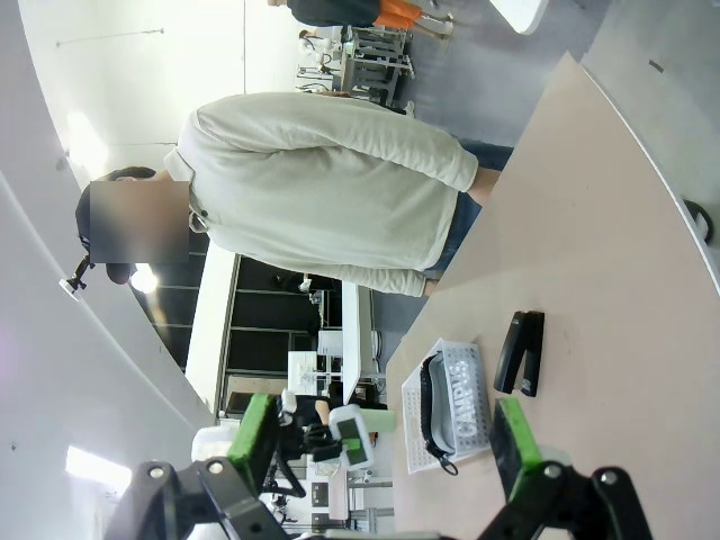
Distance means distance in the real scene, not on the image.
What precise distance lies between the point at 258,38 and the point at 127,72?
156.6cm

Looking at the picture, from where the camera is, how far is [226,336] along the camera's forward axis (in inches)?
204.66

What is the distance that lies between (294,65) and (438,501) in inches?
175.40

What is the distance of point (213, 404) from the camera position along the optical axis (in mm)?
4866

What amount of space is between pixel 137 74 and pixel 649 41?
4.72 m

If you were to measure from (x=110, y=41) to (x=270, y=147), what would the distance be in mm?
4256

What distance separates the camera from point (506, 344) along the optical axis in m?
0.53

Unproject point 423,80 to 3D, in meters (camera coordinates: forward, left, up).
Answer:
(3.845, -0.658, 2.057)

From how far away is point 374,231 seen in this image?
915 millimetres

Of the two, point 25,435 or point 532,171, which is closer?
point 532,171

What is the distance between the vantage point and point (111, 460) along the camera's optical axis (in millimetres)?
2360

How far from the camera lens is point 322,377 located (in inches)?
165.84

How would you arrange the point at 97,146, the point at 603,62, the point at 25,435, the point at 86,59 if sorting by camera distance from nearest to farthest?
the point at 603,62 → the point at 25,435 → the point at 86,59 → the point at 97,146

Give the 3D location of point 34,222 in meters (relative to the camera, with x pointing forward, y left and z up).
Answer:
(1.715, 1.806, 0.311)

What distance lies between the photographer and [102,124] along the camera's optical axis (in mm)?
4069

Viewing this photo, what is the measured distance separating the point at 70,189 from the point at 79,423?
146.6 centimetres

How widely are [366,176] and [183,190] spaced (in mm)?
413

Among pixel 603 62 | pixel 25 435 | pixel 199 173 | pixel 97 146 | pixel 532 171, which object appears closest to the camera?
pixel 532 171

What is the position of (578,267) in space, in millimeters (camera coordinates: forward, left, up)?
(444, -265, 13)

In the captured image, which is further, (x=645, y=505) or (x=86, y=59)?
(x=86, y=59)

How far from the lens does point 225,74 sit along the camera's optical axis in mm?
4004

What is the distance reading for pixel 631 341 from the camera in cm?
34.7

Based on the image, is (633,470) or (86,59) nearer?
(633,470)
